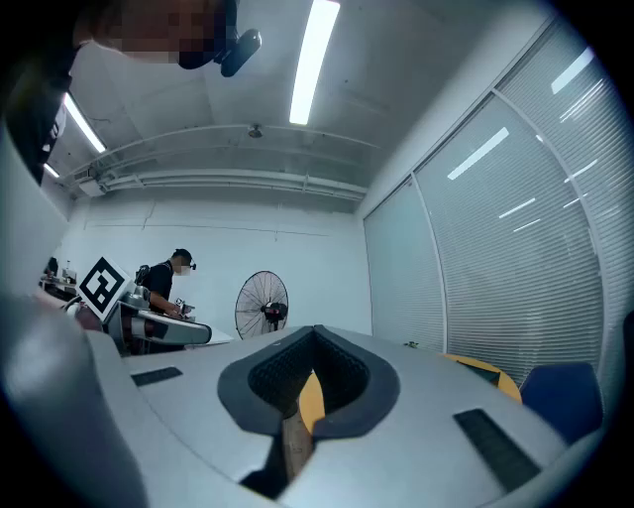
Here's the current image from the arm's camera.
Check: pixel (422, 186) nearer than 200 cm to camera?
Yes.

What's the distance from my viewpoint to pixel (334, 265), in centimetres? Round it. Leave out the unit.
245

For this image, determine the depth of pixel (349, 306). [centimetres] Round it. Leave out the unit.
222

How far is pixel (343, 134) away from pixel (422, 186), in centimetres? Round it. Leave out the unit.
172

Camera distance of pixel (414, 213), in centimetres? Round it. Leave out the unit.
144

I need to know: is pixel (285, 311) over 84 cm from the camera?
Yes.

